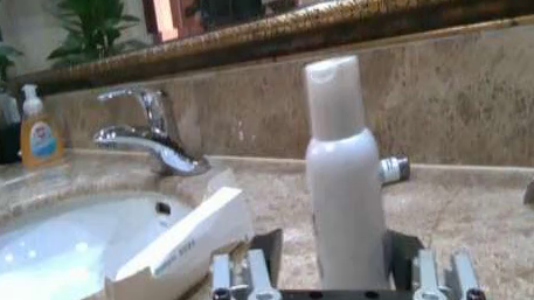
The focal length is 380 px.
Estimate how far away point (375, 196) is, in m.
0.199
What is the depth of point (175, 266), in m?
0.314
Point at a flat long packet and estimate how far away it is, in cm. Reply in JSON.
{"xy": [172, 263], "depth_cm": 31.1}
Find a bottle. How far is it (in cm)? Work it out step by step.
Location: (342, 175)
Edges: (307, 177), (381, 171)
Size in the image = √((381 − 307)² + (177 − 171)²) = 74 px
Actual size ≈ 3.9 cm
Depth = focal length × actual size ÷ size in the image = 380 × 3.9 ÷ 74 = 20.0 cm
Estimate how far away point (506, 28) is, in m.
0.419
